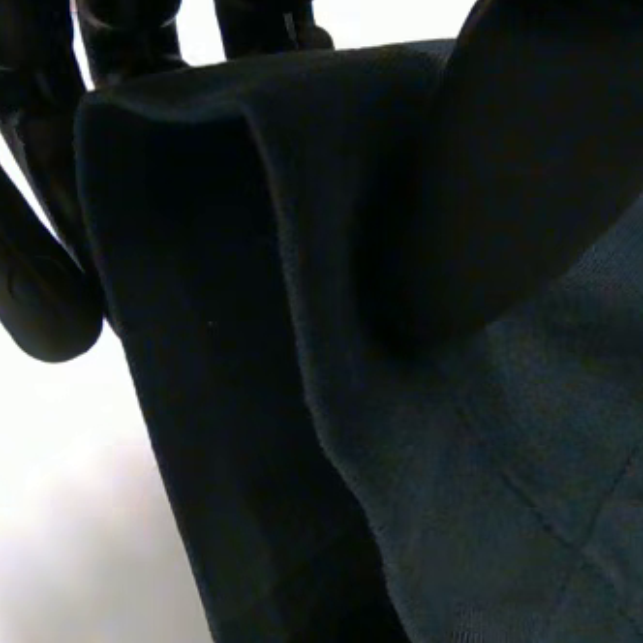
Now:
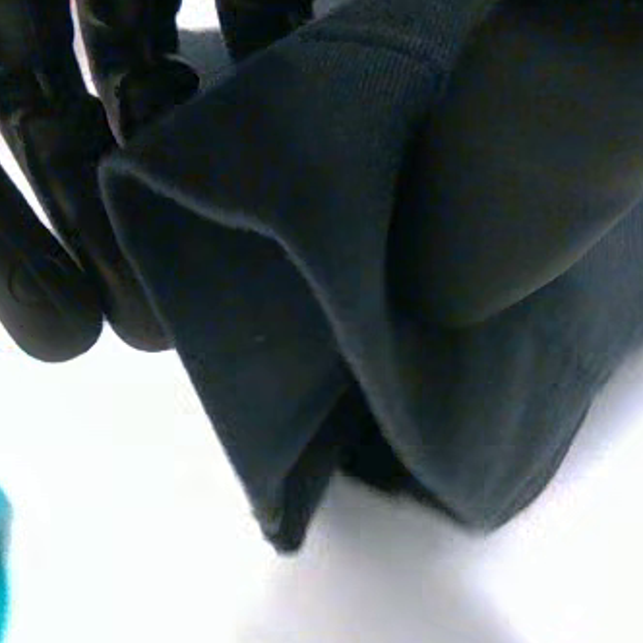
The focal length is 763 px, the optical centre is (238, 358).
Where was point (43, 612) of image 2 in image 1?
out of view
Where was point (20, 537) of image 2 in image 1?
out of view
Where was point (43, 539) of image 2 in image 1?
out of view
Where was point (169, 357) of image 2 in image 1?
[25, 437]
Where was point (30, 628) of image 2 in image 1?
out of view
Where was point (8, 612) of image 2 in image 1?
out of view
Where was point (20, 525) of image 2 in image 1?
out of view
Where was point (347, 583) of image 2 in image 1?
out of view
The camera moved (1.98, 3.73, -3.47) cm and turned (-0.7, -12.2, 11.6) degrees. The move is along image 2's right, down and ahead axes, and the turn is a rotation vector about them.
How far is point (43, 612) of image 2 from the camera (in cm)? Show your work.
In image 1: out of view, so can't triangulate
Depth by eye: about 28.5 cm
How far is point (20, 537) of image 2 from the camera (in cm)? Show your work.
In image 1: out of view, so can't triangulate
Depth by eye: about 31.9 cm
